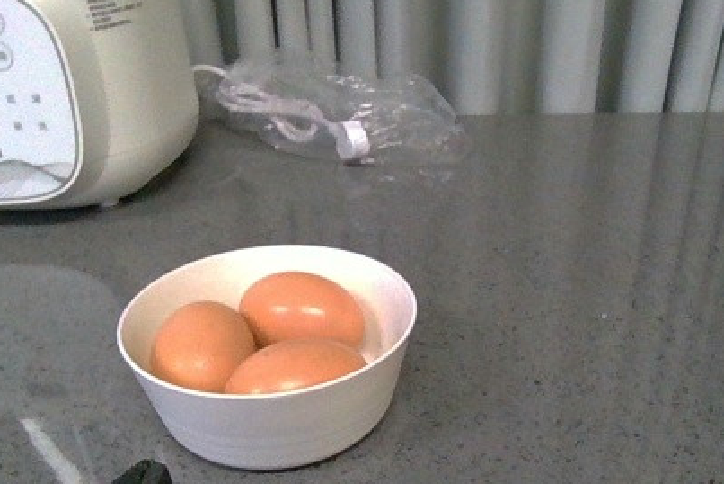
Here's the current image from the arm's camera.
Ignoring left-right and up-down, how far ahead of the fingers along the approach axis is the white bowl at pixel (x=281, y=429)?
Roughly 12.4 centimeters.
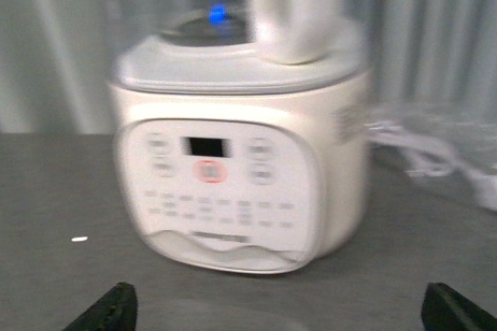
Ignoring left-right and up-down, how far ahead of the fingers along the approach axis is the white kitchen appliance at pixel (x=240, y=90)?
Roughly 18.7 centimeters.
